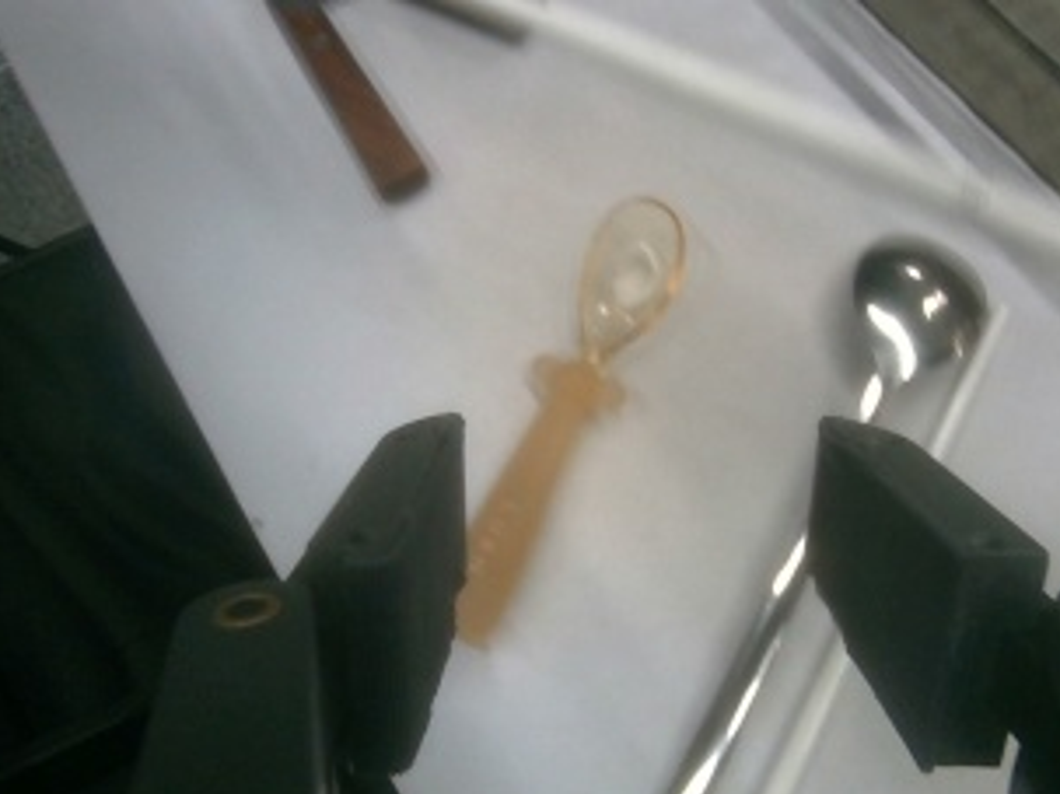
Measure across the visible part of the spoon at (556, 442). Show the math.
Real span: about 13.7 cm
Endpoints: (467, 642), (662, 204)
Span in pixels = sqrt((662 - 467)^2 + (642 - 204)^2) = 479 px
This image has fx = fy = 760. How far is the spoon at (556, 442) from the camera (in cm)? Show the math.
Distance from the camera = focal length * real span / span in pixels = 760 * 13.7 / 479 = 21.7 cm
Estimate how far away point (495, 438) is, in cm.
21.3
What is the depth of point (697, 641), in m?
0.194
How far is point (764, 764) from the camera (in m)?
0.186
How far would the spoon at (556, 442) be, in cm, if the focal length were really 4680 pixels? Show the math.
Distance from the camera = focal length * real span / span in pixels = 4680 * 13.7 / 479 = 133.9 cm
